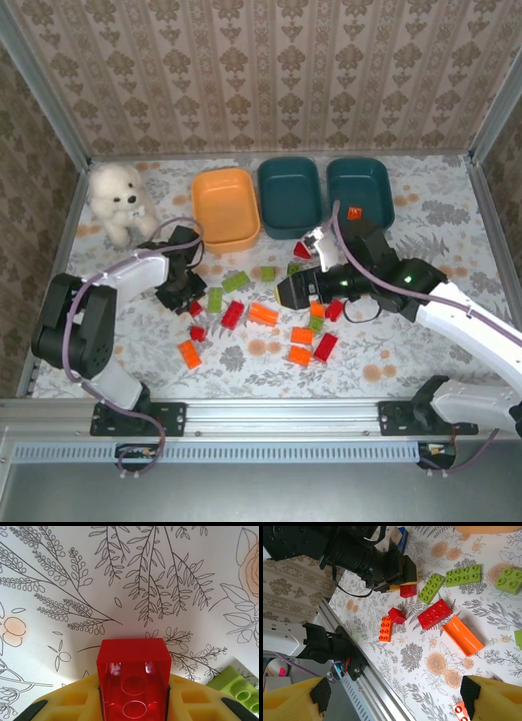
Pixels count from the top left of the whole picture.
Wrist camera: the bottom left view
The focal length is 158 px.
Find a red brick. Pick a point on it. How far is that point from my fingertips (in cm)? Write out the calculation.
Where the fingertips would meet: pixel (133, 681), depth: about 9.4 cm
Red brick: pixel (133, 676), depth: about 7.1 cm
Forward = object depth - fingertip depth = 7.1 - 9.4 = -2.3 cm
Right of the fingertips: about -0.1 cm
Down from the fingertips: about -1.1 cm
Total distance = sqrt(forward^2 + right^2 + down^2) = sqrt((-2.3)^2 + (-0.1)^2 + (-1.1)^2) = 2.6 cm
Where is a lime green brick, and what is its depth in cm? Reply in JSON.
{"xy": [236, 689], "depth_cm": 9.2}
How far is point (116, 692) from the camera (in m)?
0.07
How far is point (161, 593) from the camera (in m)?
0.08
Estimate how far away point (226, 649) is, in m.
0.10
